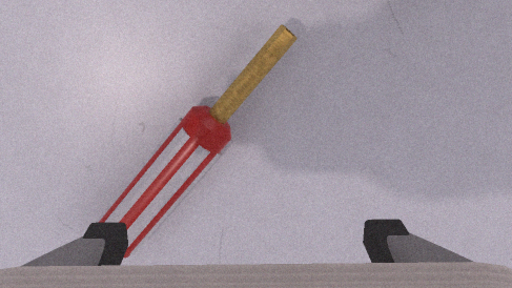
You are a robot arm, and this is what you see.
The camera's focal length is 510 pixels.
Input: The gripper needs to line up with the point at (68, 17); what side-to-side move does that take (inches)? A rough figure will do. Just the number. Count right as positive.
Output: -3
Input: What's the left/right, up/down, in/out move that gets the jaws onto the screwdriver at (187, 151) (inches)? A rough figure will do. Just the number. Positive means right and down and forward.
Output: -1, +0, +2
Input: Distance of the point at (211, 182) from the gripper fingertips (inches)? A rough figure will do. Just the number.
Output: 3
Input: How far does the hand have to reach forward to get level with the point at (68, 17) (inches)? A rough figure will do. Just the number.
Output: 3
